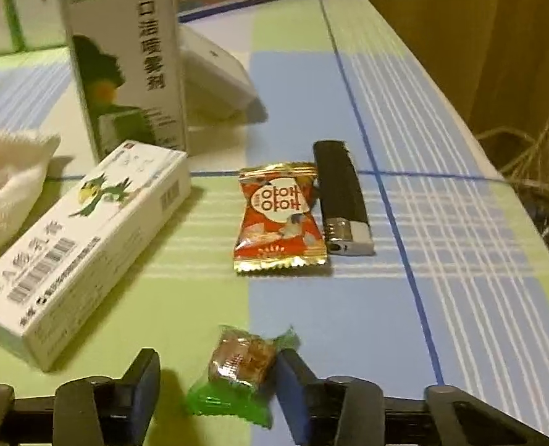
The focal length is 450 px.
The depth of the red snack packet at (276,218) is 9 in.
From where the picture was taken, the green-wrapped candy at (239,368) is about 6 in away.
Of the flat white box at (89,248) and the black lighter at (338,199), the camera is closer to the flat white box.
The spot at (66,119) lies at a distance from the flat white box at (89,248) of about 7 in.
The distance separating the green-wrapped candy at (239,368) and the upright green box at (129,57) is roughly 6 in.
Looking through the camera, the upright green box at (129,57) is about 8 in away.
